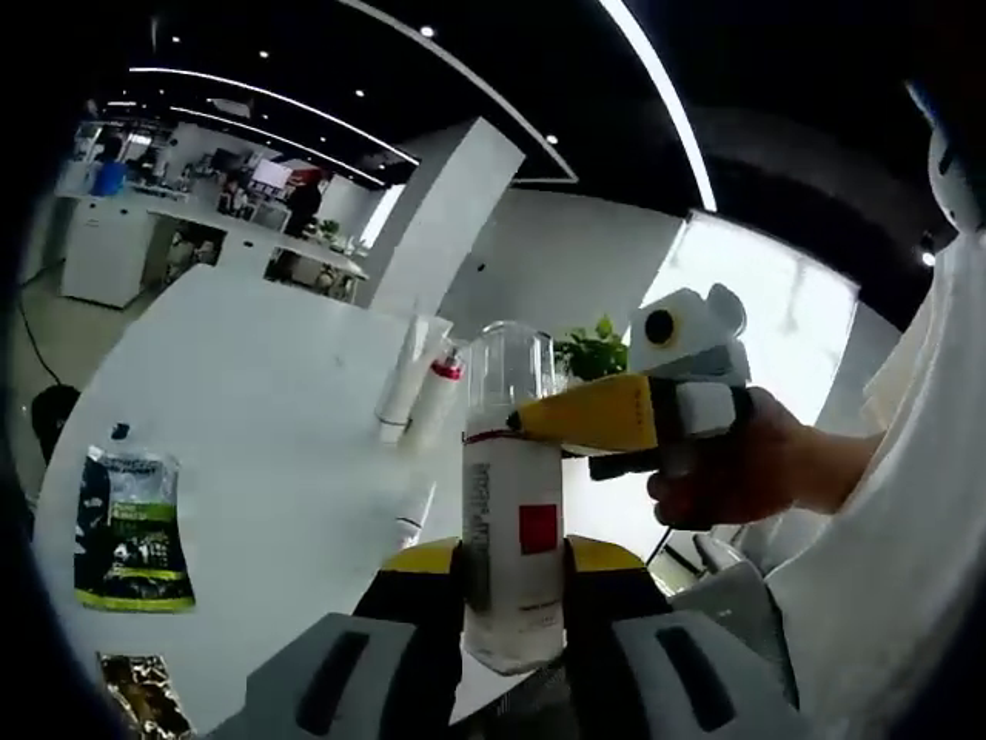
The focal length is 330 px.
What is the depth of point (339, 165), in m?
4.147
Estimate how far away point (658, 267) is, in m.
2.483
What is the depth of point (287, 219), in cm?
241.8
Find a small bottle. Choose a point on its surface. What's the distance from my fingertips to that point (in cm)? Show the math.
Where the fingertips would meet: pixel (502, 515), depth ≈ 12.4 cm
Small bottle: pixel (512, 474), depth ≈ 9.4 cm
Forward = object depth - fingertip depth = 9.4 - 12.4 = -3.0 cm
Right of the fingertips ≈ 0.4 cm
Down from the fingertips ≈ -2.5 cm
Total distance = √(forward² + right² + down²) = √((-3.0)² + 0.4² + (-2.5)²) = 3.9 cm
